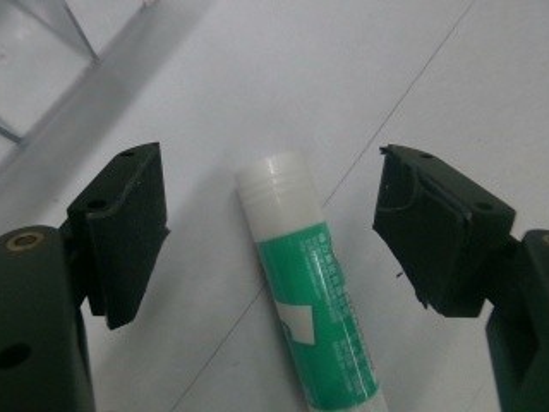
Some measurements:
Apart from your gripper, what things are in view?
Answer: Green and white tube, clear plastic object, white surface
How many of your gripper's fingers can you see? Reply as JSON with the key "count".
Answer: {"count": 2}
What's the distance from my viewpoint to pixel [489, 268]? Measure in inches. Answer in JSON.
Answer: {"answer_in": 3.2}
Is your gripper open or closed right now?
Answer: Open
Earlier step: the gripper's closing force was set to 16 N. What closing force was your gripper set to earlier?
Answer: The closing force was set to 16 N.
